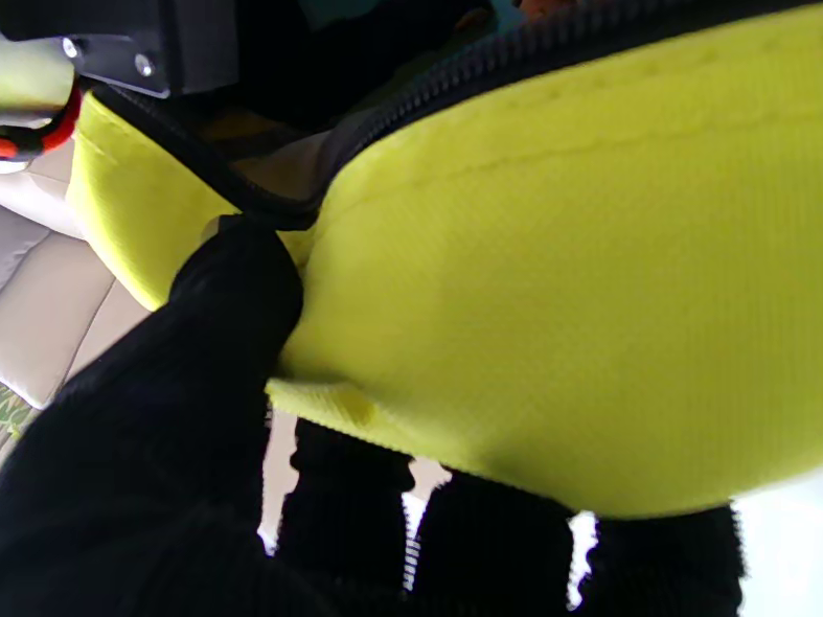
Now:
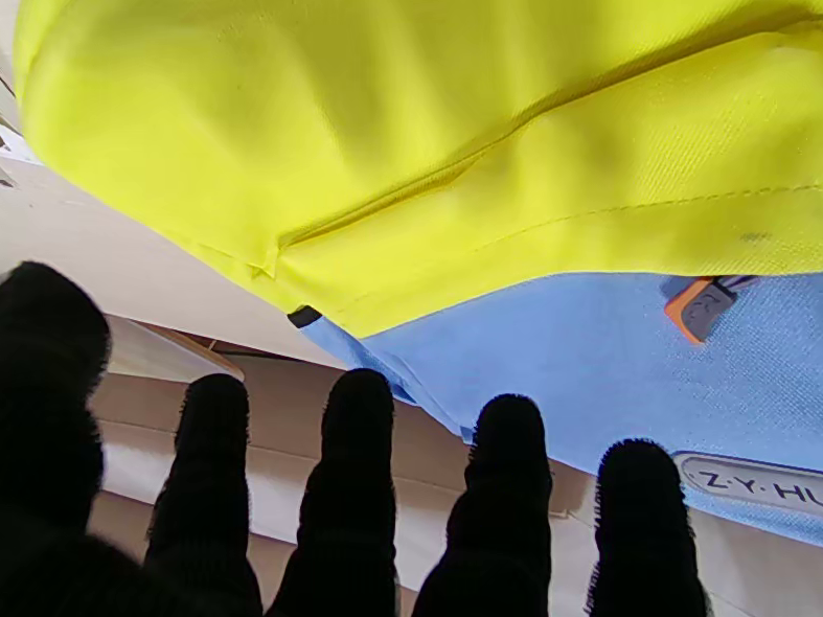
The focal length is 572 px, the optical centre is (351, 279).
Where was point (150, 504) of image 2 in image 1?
hidden
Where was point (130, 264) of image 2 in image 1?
hidden
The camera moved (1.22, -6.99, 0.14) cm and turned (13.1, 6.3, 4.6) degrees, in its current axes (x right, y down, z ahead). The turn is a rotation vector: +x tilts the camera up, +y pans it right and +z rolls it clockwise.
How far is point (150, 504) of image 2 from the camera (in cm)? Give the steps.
Same point in image 1: hidden, so can't triangulate
Depth by eye ≈ 63.3 cm
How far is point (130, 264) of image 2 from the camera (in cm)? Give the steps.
Same point in image 1: hidden, so can't triangulate
Depth by eye ≈ 50.9 cm
